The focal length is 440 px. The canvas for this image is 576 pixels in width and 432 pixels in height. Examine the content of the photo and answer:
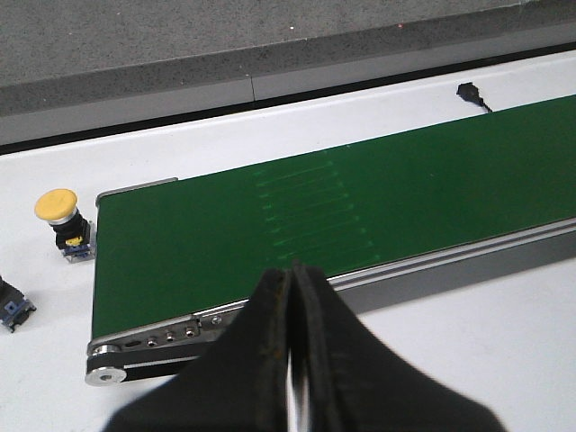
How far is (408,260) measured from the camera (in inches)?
14.30

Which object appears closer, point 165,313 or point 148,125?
point 165,313

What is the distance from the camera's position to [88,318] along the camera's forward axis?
42.1 centimetres

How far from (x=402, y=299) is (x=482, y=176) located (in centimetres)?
13.7

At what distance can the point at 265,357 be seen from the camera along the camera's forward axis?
0.071 m

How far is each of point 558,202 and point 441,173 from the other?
10.1cm

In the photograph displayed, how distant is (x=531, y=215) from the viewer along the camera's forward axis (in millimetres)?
386

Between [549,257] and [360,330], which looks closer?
[360,330]

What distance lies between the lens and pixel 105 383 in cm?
32.5

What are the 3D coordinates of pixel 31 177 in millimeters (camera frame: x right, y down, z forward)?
(-318, -25, 553)

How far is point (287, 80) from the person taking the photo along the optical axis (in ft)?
1.989

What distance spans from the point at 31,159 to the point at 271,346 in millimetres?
604

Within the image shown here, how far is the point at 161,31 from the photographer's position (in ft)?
1.926

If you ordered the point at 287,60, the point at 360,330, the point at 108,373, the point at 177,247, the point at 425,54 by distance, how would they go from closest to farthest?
the point at 360,330 < the point at 108,373 < the point at 177,247 < the point at 287,60 < the point at 425,54

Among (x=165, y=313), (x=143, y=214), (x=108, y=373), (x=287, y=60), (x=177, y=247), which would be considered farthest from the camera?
(x=287, y=60)

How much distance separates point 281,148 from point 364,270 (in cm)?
25.2

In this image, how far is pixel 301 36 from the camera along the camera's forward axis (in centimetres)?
56.2

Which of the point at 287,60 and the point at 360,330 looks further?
the point at 287,60

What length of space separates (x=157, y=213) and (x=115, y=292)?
0.273 feet

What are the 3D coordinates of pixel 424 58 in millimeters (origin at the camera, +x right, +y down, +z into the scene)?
(191, -197, 630)

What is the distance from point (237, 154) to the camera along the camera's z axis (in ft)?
1.845

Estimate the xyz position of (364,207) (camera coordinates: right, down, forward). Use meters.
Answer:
(0.068, 0.009, 0.402)

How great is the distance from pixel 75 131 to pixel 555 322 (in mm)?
590
